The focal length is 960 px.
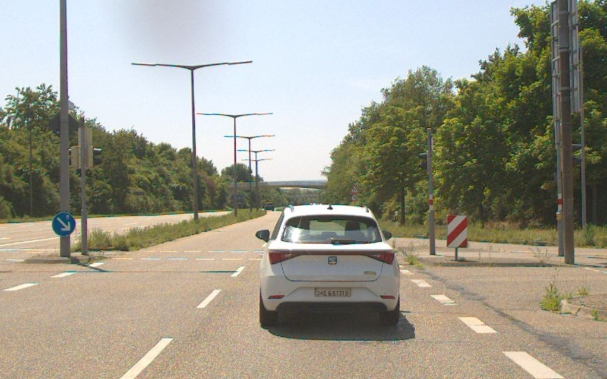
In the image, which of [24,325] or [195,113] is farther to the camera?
[195,113]

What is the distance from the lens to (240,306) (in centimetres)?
1403

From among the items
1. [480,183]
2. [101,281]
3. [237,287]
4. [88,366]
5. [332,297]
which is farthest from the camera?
[480,183]

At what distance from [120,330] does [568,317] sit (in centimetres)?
571

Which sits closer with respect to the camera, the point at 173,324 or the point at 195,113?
the point at 173,324

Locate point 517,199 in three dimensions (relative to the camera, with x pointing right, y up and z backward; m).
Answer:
(12.08, -0.56, -53.64)

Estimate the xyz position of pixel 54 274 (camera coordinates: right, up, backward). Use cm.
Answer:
(-519, -169, -2024)

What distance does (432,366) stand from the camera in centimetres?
891

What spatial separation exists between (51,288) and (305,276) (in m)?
7.78

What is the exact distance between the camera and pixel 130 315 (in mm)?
12890

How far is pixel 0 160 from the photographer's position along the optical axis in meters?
78.9

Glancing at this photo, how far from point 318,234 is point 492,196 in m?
38.6

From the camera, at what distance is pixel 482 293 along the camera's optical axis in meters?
15.8

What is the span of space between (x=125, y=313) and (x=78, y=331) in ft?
6.09

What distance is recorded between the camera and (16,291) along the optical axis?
16438mm

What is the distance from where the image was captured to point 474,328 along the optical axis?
37.2ft

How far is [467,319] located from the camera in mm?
12347

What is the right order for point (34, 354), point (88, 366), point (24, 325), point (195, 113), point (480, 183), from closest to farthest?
point (88, 366) → point (34, 354) → point (24, 325) → point (480, 183) → point (195, 113)

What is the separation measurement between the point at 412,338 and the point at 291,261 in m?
1.58

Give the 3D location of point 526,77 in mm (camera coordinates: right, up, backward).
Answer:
(11002, 5250, -46914)

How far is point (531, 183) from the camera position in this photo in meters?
46.8

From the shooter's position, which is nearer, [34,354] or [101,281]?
[34,354]

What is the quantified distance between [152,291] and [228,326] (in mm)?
4835
